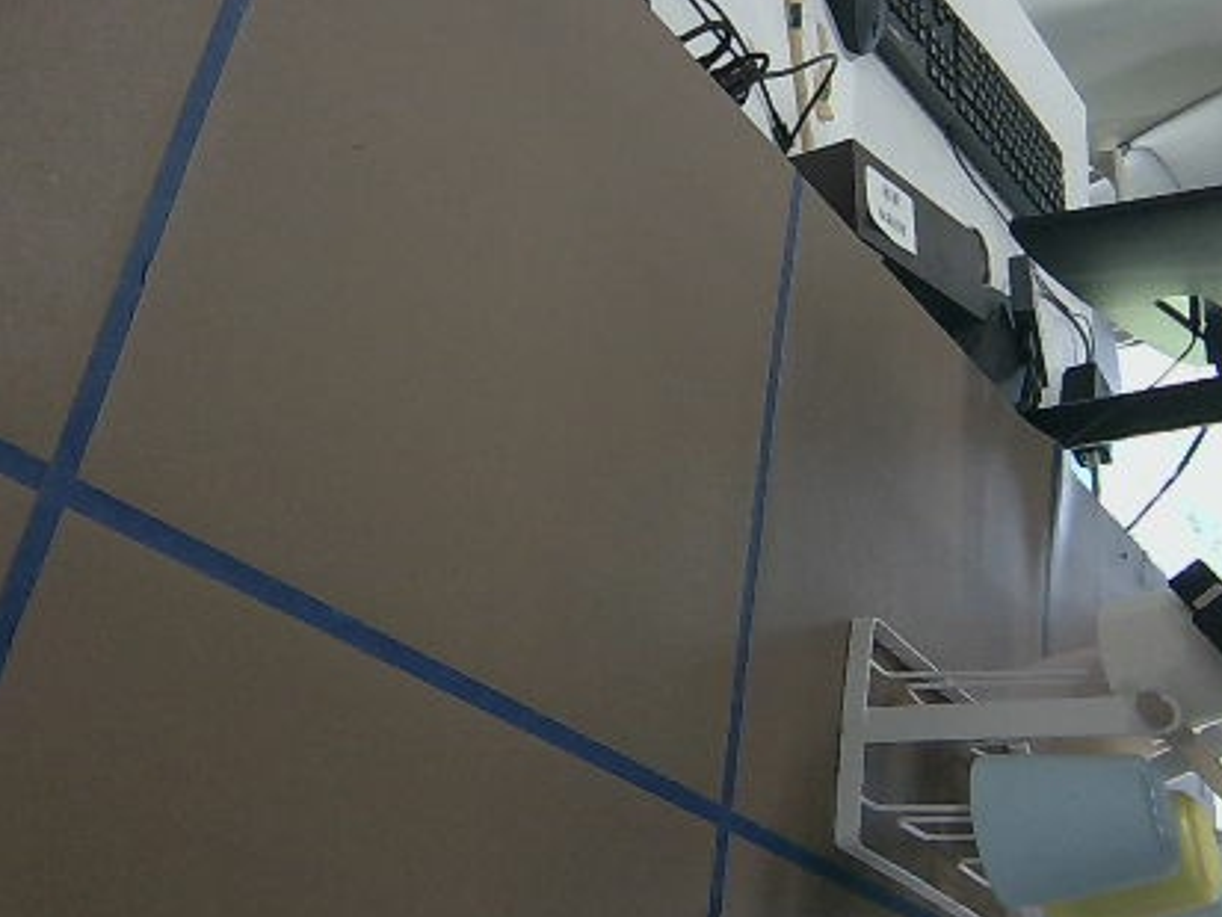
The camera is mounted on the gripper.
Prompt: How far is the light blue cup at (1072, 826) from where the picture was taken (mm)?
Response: Approx. 682 mm.

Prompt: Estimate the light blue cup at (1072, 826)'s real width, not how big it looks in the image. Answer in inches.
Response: Approx. 3.8 in.

